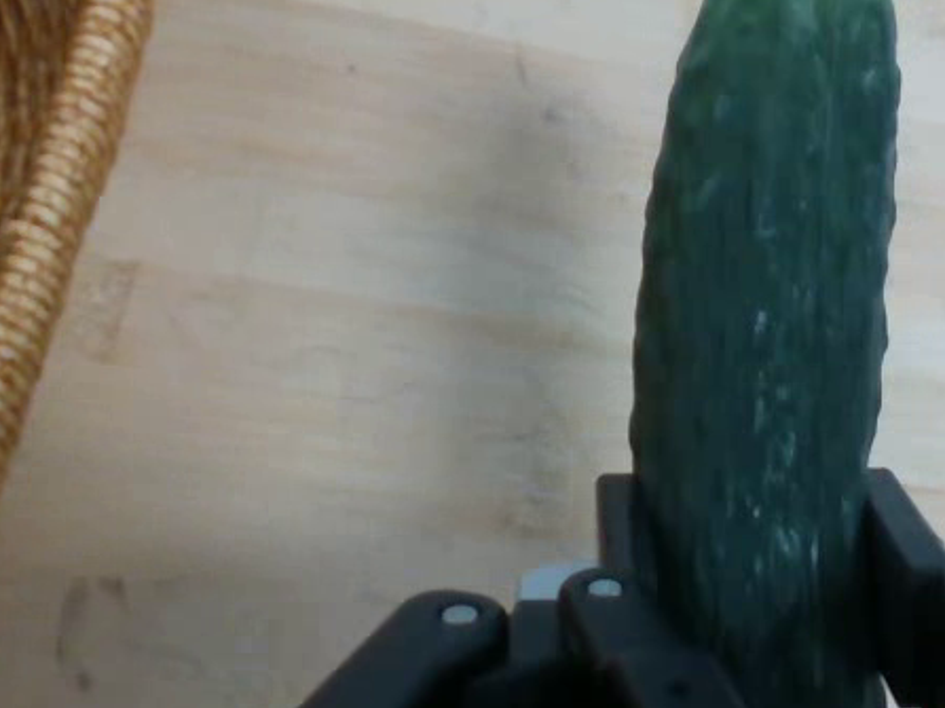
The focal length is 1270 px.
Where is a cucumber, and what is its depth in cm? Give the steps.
Pixel: (774, 315)
Opposite edges: (636, 311), (887, 319)
Size in pixels = √((887 - 636)² + (319 - 311)²) = 251 px
Real size ≈ 3.4 cm
Depth = focal length × real size / size in pixels = 1270 × 3.4 / 251 = 17.2 cm
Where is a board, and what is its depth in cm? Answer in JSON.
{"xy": [349, 315], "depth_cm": 27.8}
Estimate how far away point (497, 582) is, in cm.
26.5
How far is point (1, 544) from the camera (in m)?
0.249
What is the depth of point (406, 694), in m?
0.128
